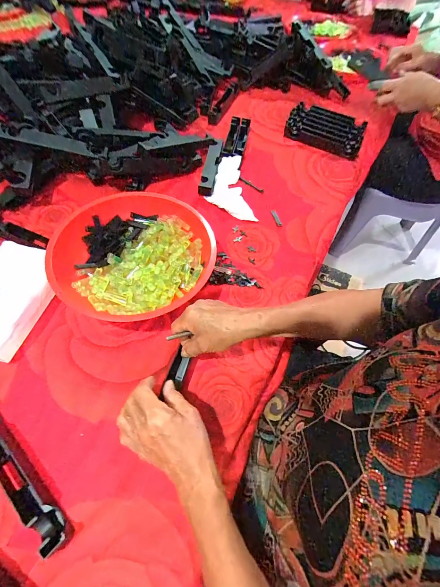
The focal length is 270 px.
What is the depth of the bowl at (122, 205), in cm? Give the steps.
Opposite edges: (45, 254), (216, 254)
Real size ≈ 28.9 cm
Size in the image = 216 − 45 = 171 px
Depth = focal length × real size ÷ size in the image = 270 × 28.9 ÷ 171 = 45.6 cm
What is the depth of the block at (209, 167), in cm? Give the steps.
Opposite edges: (217, 141), (204, 196)
Real size ≈ 13.1 cm
Size in the image = √((217 − 204)² + (196 − 141)²) = 57 px
Depth = focal length × real size ÷ size in the image = 270 × 13.1 ÷ 57 = 62.1 cm
